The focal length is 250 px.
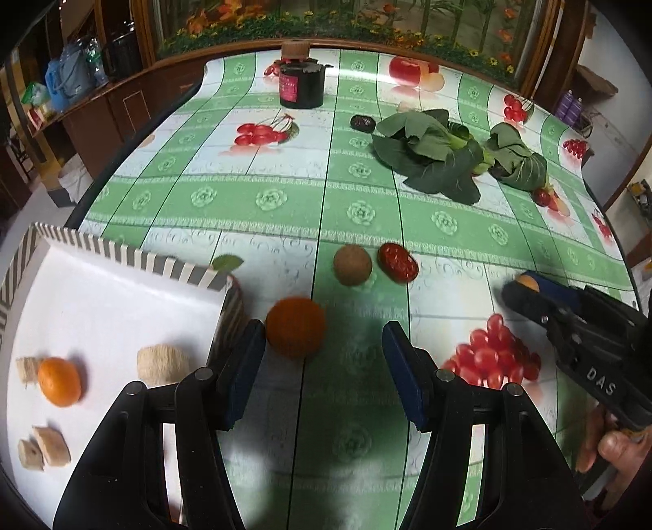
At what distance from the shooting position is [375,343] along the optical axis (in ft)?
0.439

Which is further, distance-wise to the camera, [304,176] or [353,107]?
[353,107]

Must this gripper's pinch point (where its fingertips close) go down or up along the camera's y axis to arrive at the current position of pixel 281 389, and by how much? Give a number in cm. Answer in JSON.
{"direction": "down", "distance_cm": 2.9}

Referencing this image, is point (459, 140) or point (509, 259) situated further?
point (459, 140)

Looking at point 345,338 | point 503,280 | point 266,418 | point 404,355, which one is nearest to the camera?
point 404,355

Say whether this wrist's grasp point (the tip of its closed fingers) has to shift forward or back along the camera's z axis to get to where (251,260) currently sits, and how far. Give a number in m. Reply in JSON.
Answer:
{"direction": "forward", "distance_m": 0.025}

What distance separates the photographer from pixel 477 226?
18.4 cm

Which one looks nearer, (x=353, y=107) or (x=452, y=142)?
(x=452, y=142)

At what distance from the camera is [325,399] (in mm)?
117

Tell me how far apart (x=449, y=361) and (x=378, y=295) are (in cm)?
6.1

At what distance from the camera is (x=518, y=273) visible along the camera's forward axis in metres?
0.163

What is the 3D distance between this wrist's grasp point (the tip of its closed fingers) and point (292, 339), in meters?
0.023

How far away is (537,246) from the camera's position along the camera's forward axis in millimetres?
182

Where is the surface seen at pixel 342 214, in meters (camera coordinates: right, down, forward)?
(0.014, -0.038, 0.179)

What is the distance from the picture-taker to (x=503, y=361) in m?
0.127

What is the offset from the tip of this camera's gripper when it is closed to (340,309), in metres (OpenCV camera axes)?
(0.010, -0.010, 0.012)

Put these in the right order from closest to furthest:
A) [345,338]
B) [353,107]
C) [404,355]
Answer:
1. [404,355]
2. [345,338]
3. [353,107]

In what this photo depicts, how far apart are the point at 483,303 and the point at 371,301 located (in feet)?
0.271

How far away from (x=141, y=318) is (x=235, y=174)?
0.458 ft

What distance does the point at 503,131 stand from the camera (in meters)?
0.221

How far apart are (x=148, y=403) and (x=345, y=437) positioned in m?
0.094

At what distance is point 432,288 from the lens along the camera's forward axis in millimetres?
153

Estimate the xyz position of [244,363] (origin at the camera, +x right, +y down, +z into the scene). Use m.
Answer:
(-0.029, 0.036, 0.086)

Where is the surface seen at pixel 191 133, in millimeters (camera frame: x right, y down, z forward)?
(-157, -158, 238)

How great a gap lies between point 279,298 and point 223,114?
0.868 feet

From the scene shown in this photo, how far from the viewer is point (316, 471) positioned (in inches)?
3.77

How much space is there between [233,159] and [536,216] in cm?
33.1
